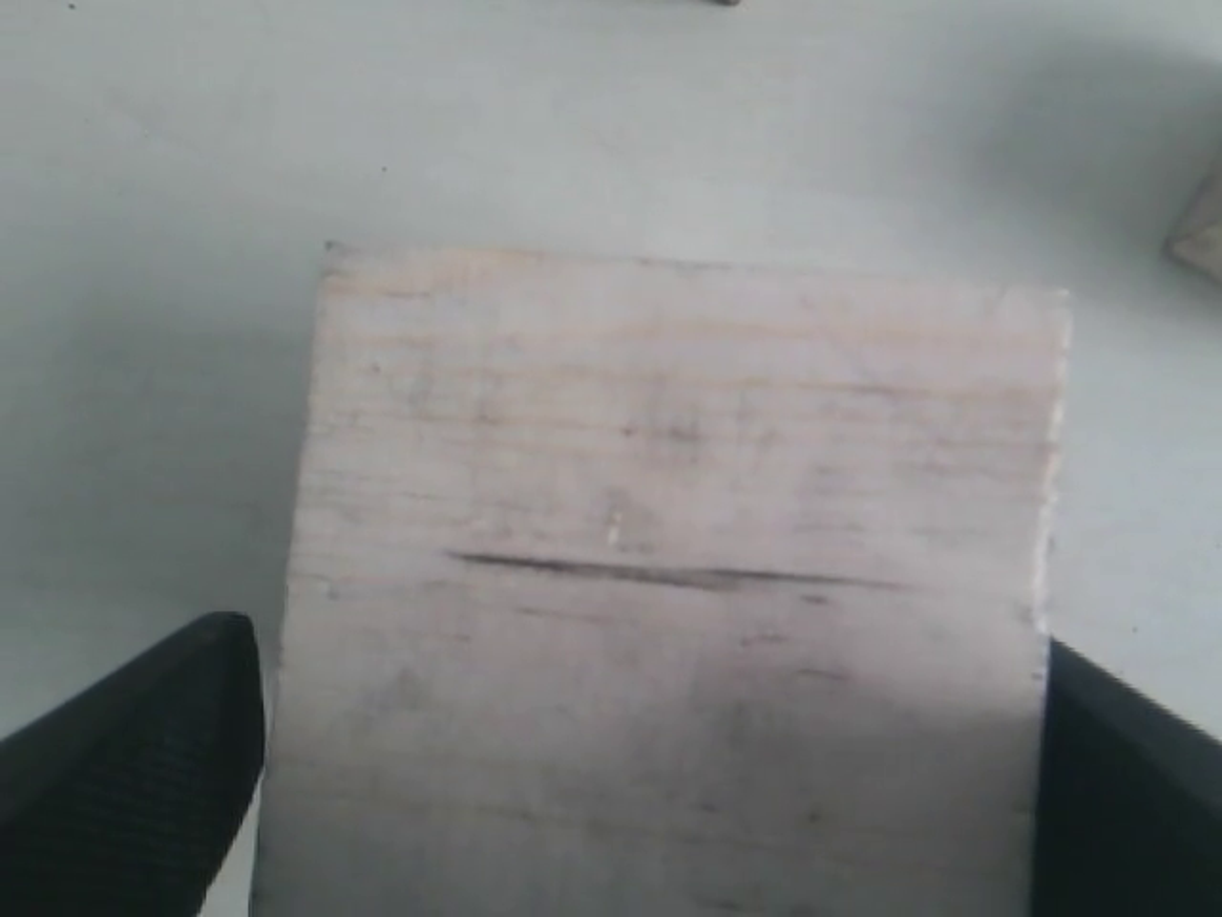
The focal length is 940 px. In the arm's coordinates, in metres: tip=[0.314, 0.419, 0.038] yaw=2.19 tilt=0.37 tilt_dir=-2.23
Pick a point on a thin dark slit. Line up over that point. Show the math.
Thin dark slit: pixel (669, 574)
Spot straight below the gripper: (603, 671)
Error right in the picture ≈ 0.009 m
Error up in the picture ≈ 0.016 m
Picture right, in the arm's axes = (cos(yaw), sin(yaw)) = (cos(2.19), sin(2.19)) = (-0.580, 0.814)
Picture up, in the arm's axes = (-sin(yaw), cos(yaw)) = (-0.814, -0.580)
Move = error right × picture right + error up × picture up = 0.009 × (-0.580, 0.814) + 0.016 × (-0.814, -0.580) = (-0.018, -0.002) m
Target = tip + move = (0.314, 0.419) + (-0.018, -0.002) = (0.296, 0.417) m
Distance to move = √((-0.018)² + (-0.002)²) = 0.018 m
Lined up before moving (within 0.02 m)? 0.018 < 0.02, so yes
